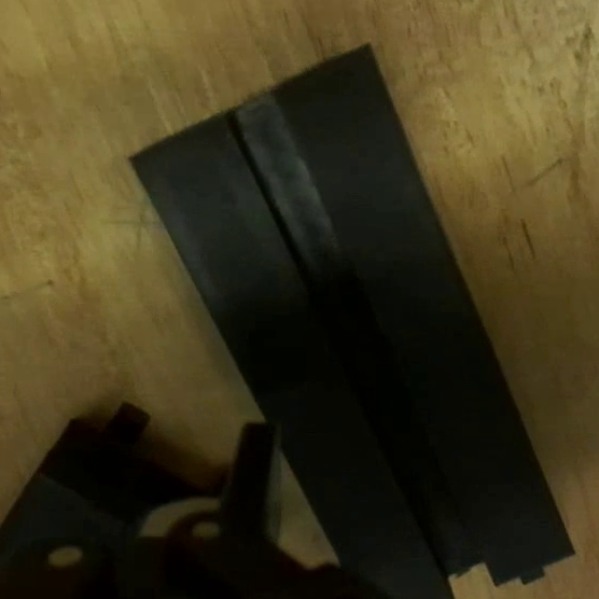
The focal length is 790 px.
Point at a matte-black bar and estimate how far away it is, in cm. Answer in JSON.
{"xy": [195, 175], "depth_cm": 19.2}
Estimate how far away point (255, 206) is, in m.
0.19
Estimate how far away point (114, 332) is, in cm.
21.6
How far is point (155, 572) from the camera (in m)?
0.11
